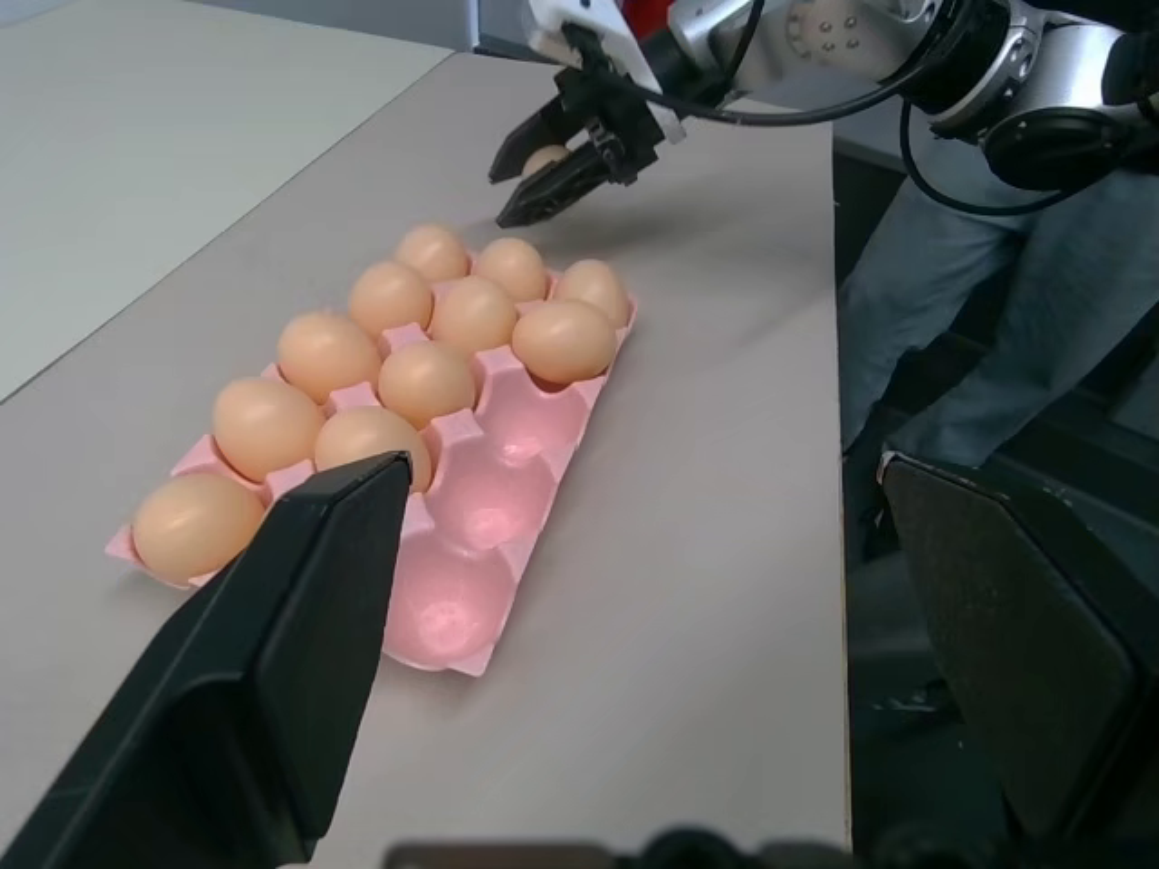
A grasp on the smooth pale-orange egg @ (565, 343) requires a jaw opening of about 4.6 centimeters.
